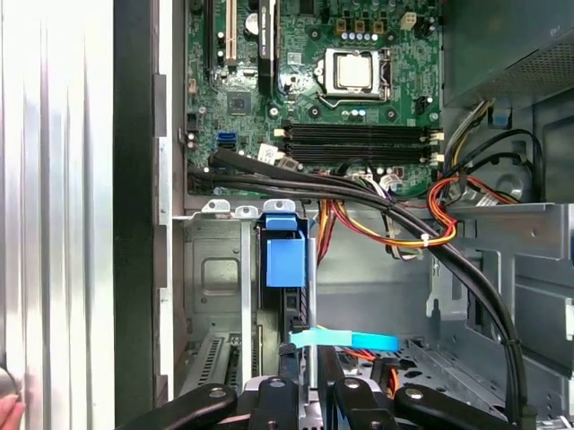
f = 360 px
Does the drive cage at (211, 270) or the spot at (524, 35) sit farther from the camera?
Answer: The drive cage at (211, 270).
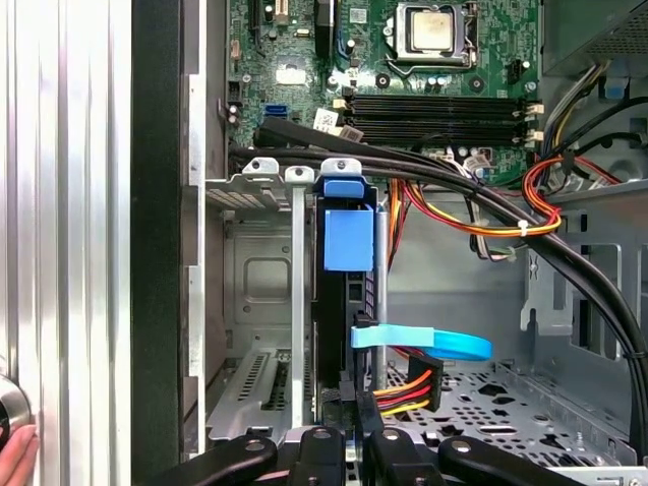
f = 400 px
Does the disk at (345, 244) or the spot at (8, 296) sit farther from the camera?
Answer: The spot at (8, 296).
